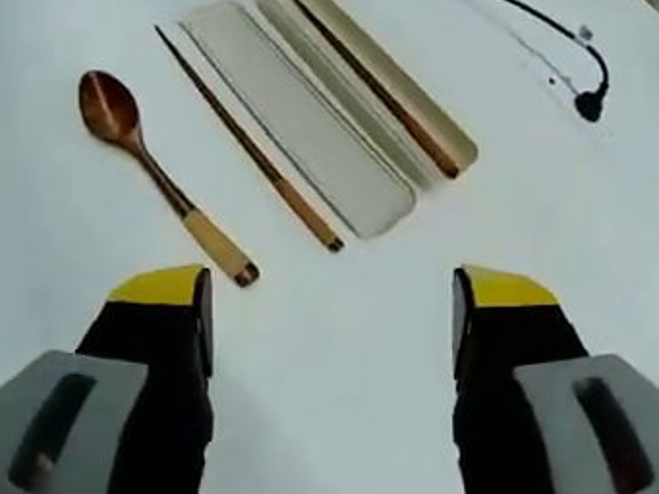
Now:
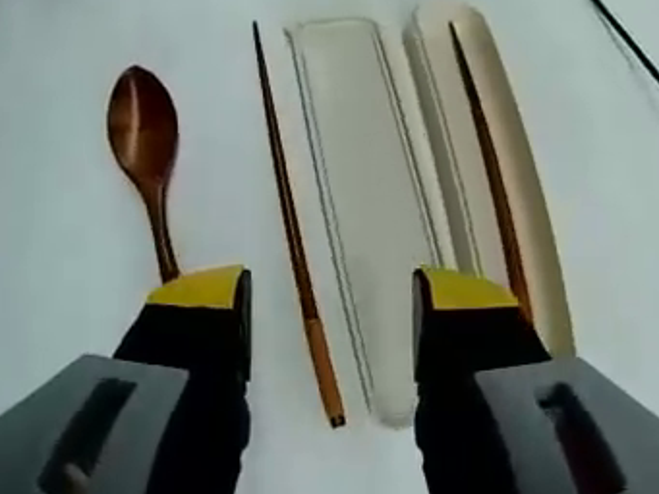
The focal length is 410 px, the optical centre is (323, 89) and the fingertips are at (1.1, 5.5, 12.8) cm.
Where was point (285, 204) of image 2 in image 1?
[229, 124]
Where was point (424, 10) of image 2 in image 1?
out of view
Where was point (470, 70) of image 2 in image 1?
[311, 11]
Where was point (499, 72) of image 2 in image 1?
[333, 6]
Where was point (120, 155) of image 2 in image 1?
[99, 131]
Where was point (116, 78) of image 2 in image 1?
[78, 83]
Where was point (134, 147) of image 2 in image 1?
[111, 120]
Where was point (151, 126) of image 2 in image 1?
[116, 104]
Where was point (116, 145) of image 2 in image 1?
[93, 126]
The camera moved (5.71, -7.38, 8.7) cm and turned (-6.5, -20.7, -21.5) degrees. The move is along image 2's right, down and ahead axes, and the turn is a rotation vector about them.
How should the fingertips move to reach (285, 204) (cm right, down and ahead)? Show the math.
In image 1: (229, 124)
Lens distortion: small
Corrected for the turn = (229, 124) rotated by (6.5, 20.7, 21.5) degrees = (378, 69)
Parallax in y = 69 - 204 = -135 px
Pixels from centre = 69 - 89 = -20 px
Depth = (focal length * move down - pixels from centre * move ahead) / parallax = (410 * (-7.38) - (-20) * 8.7) / (-135) = (-3025.8 - (-174)) / (-135) = -2851.8 / (-135) = 21.1 cm
Right of the camera: about -2.0 cm
Down from the camera: about 6.1 cm
Offset = (right, down, depth) - fingertips = (-2.0, 6.1, 21.1) - (1.1, 5.5, 12.8) = (-3.1, 0.6, 8.3) cm
If I closed now, would that point be between the fingertips? no
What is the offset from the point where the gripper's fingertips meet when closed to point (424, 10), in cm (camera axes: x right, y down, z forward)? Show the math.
In image 1: out of view, so can't triangulate
Depth by eye: about 24.6 cm
Right of the camera: about 6.3 cm
Down from the camera: about -4.9 cm
Offset = (right, down, depth) - fingertips = (6.3, -4.9, 24.6) - (1.1, 5.5, 12.8) = (5.2, -10.4, 11.8) cm
If I closed now, would that point be between the fingertips? no
